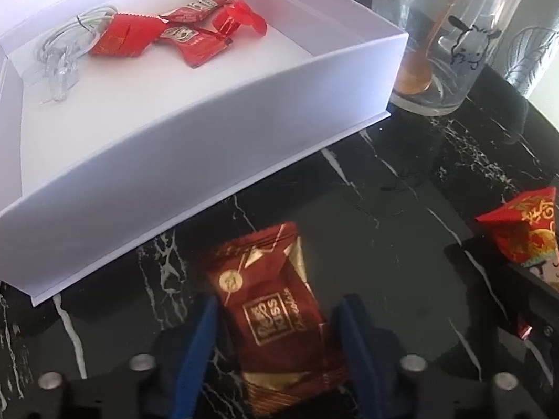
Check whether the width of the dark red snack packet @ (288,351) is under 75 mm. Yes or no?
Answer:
yes
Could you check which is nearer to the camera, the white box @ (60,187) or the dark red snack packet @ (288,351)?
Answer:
the white box
